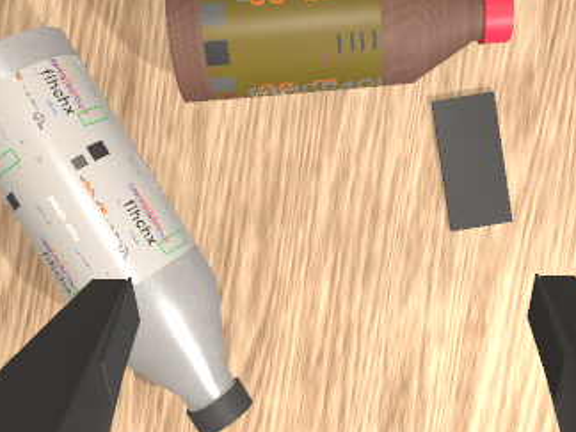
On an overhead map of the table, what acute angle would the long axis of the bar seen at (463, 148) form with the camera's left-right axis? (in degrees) 80 degrees
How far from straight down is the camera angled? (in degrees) 7 degrees
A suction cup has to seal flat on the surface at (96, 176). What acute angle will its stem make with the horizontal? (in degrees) 58 degrees
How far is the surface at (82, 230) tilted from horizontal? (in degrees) 1 degree
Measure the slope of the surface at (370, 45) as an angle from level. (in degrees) 28 degrees
